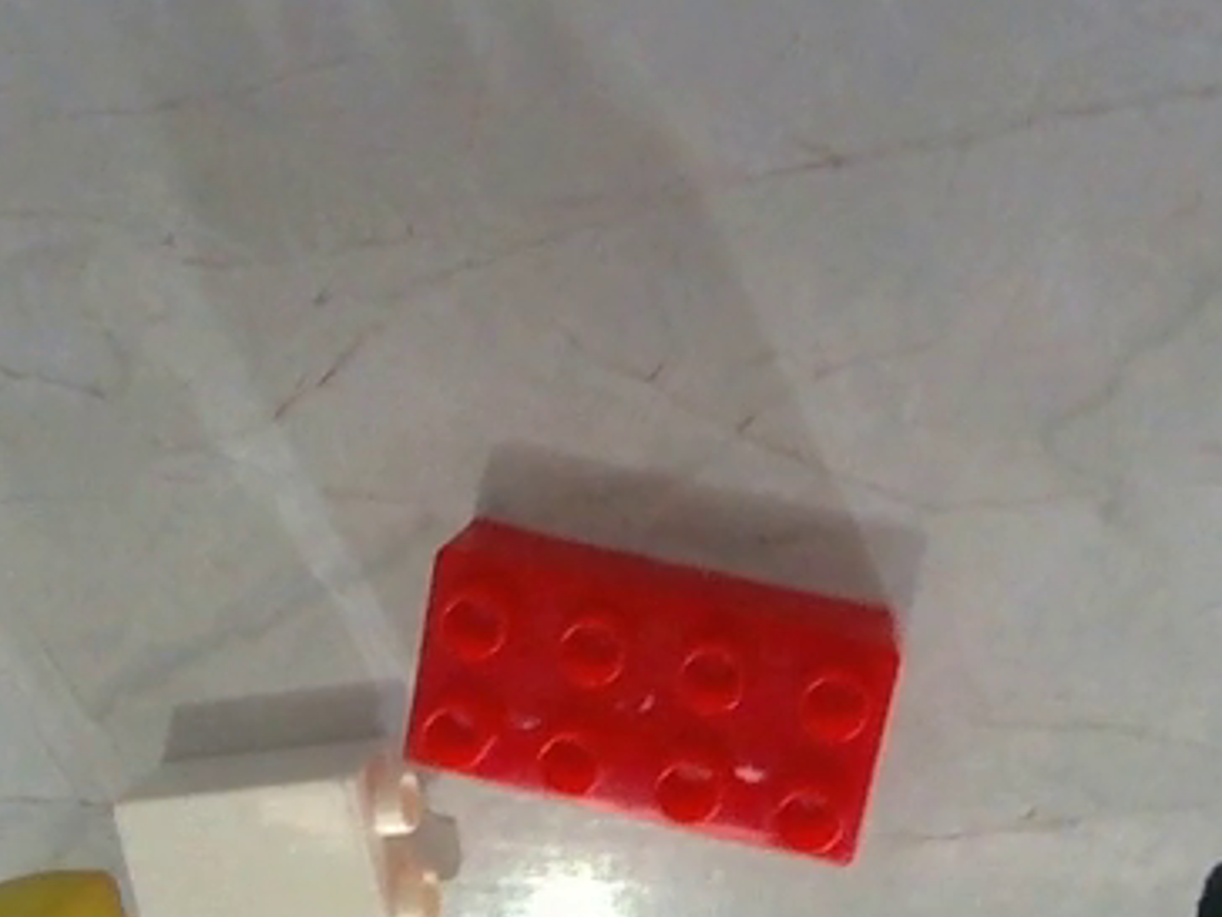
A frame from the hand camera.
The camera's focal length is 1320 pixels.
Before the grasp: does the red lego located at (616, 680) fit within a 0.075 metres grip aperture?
Yes.
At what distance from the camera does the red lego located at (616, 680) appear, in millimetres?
~174 millimetres.
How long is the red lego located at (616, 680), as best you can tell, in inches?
~2.4 inches.
